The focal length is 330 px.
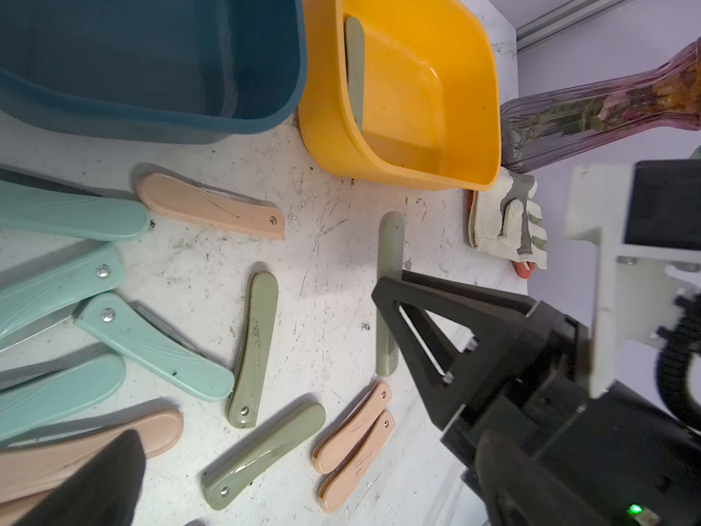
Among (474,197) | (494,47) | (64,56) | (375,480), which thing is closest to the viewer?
(64,56)

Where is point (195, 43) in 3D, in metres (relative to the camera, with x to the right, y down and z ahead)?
(-0.100, -0.132, 0.203)

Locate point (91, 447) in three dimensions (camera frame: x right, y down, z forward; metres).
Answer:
(-0.130, 0.087, 0.154)

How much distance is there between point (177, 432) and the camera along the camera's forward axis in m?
0.183

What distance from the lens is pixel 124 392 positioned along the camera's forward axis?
0.564 ft

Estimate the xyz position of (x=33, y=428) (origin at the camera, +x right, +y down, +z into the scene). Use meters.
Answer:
(-0.148, 0.072, 0.139)

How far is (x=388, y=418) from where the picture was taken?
32.0cm

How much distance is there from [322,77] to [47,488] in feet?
0.866

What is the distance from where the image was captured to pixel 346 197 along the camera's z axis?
302 mm

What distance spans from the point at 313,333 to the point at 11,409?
7.19 inches

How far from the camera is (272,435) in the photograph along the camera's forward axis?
0.754 ft

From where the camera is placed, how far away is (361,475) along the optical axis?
11.40 inches

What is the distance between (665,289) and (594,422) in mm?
59

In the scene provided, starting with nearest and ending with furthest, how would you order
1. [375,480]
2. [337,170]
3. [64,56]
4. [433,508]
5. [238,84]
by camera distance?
1. [64,56]
2. [238,84]
3. [337,170]
4. [375,480]
5. [433,508]

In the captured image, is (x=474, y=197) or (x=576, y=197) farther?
(x=474, y=197)

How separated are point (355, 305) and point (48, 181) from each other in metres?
0.232

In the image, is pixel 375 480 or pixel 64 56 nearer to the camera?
pixel 64 56

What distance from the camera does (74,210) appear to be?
0.498 feet

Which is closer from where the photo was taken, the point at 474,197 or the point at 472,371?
the point at 472,371

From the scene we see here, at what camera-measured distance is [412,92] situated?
377 millimetres

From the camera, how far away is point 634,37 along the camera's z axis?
56.3 cm

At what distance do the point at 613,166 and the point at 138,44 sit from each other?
24.5 centimetres

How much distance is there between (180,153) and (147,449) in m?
0.163
